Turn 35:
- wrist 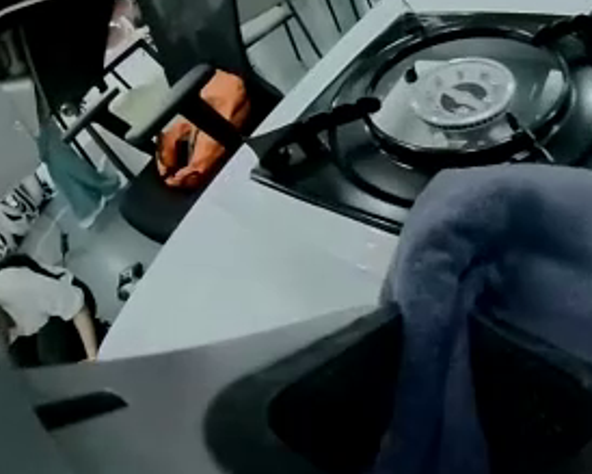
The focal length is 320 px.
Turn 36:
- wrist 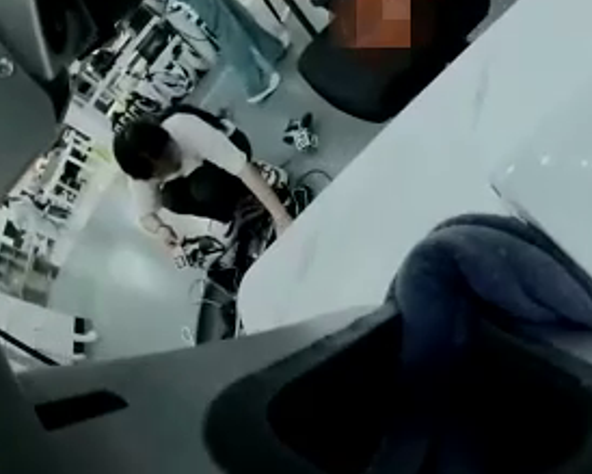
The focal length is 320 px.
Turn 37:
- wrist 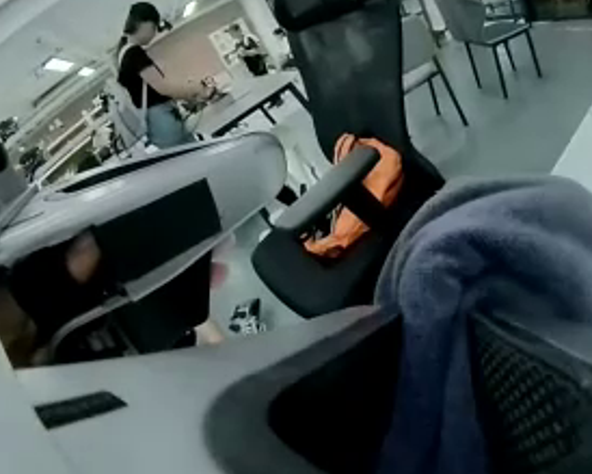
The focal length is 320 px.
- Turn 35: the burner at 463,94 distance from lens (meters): 0.176
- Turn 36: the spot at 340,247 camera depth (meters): 0.231
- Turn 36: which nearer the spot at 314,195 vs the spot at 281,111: spot at 314,195
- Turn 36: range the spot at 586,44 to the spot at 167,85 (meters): 3.989
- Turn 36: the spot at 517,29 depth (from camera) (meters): 0.167
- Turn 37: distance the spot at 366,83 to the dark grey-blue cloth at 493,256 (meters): 0.830
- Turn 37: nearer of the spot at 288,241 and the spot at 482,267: spot at 482,267
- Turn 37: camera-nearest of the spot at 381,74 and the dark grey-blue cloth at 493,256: dark grey-blue cloth at 493,256
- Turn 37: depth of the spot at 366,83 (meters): 0.802
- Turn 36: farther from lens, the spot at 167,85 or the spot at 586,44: spot at 167,85
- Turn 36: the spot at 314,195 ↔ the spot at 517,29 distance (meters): 1.262
